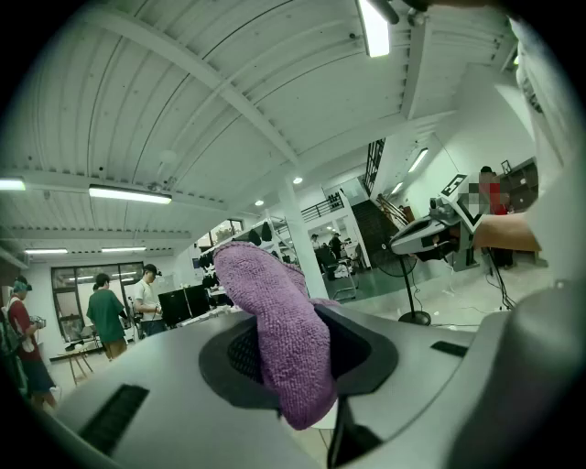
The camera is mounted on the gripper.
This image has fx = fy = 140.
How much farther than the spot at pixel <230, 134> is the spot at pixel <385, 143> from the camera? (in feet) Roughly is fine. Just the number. 3
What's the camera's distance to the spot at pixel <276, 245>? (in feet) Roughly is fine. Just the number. 6
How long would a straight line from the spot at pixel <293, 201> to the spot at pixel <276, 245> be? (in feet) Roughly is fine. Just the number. 3
